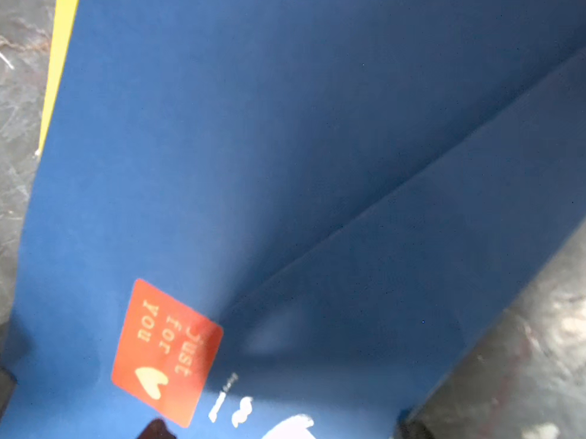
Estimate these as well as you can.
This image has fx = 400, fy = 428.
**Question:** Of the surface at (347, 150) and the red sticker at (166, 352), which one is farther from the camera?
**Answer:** The red sticker at (166, 352)

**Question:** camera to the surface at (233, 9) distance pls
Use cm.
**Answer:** 8.3 cm

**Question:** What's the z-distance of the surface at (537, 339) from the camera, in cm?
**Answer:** 8.3 cm

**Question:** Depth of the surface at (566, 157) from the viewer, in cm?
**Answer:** 7.1 cm

